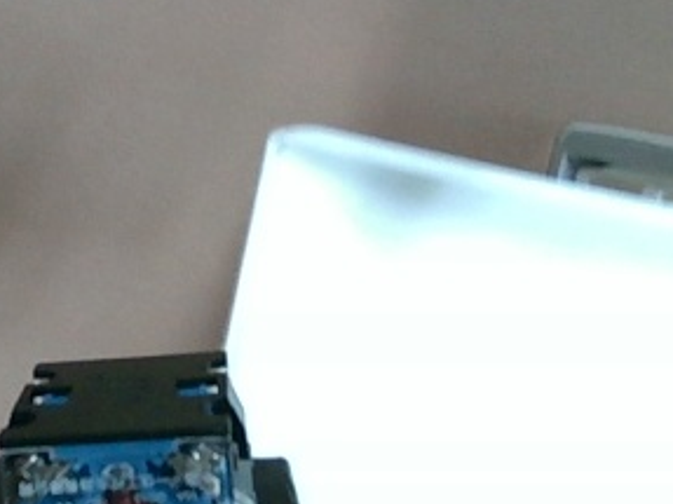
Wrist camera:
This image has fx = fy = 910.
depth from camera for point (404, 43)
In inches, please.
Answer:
I'd say 16.1 in.
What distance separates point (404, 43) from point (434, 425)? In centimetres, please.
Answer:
It comes to 19.0 cm.
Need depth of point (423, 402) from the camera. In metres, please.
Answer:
Its depth is about 0.283 m.
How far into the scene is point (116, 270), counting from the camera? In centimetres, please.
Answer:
Somewhere near 41.0 cm.
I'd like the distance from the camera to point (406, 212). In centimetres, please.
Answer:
The depth is 26.3 cm.
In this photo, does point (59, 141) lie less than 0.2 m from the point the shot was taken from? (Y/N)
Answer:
N
